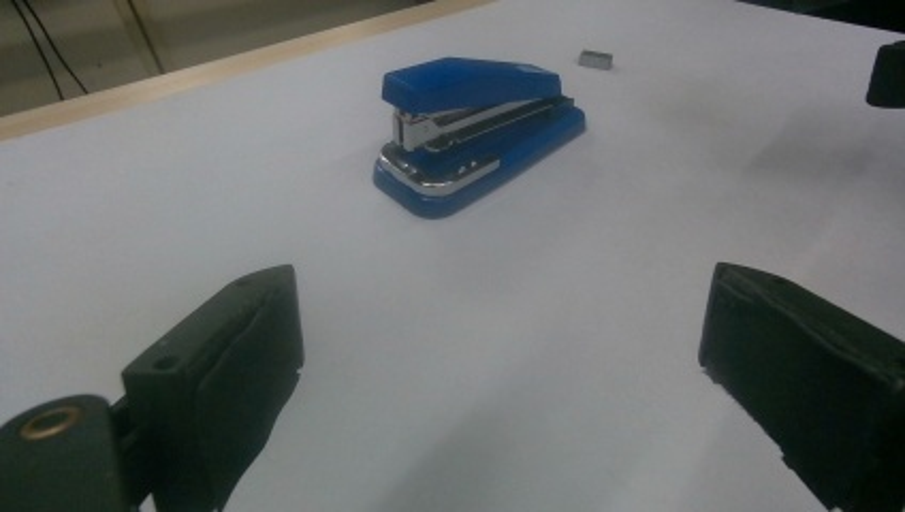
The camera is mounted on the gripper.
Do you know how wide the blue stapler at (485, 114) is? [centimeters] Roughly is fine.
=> 7 cm
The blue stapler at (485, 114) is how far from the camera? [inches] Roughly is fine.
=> 10 in
